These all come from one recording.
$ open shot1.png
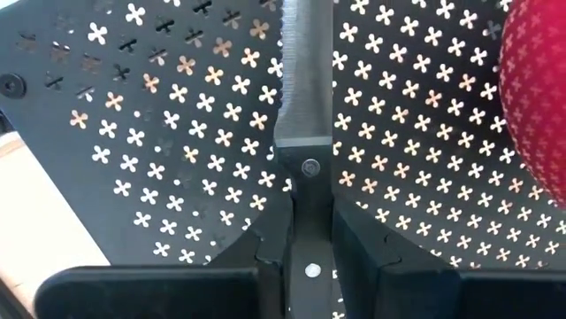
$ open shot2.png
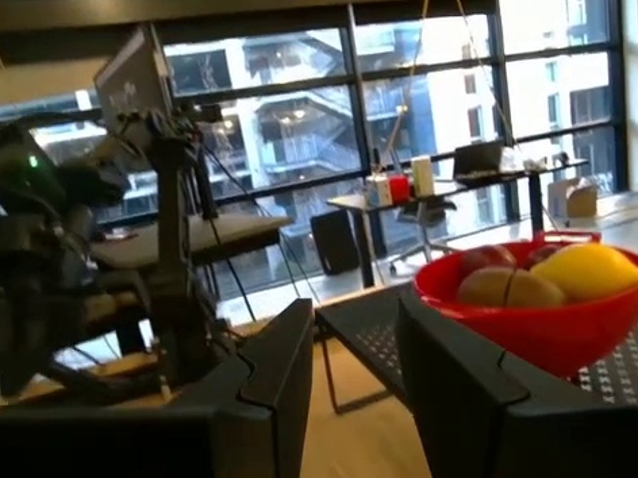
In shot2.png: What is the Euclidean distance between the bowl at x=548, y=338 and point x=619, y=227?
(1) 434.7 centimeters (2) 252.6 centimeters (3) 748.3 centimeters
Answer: 1
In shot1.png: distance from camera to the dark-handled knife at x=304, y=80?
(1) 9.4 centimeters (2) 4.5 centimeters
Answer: 1
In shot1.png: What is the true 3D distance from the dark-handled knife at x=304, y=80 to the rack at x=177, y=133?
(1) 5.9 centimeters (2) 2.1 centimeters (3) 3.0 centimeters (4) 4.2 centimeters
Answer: 1
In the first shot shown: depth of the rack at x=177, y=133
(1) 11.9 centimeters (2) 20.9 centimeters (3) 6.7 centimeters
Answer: 1
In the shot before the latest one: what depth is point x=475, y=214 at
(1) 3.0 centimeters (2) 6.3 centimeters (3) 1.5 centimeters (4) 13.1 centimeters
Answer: 4
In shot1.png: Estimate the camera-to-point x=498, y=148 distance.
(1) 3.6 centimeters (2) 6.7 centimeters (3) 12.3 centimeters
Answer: 3
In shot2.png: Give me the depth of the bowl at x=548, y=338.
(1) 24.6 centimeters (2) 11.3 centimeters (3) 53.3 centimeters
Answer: 1
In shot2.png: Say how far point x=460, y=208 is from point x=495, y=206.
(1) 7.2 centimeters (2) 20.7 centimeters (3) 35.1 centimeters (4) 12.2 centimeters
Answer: 3
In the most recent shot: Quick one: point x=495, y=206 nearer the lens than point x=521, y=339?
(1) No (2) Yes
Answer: 1
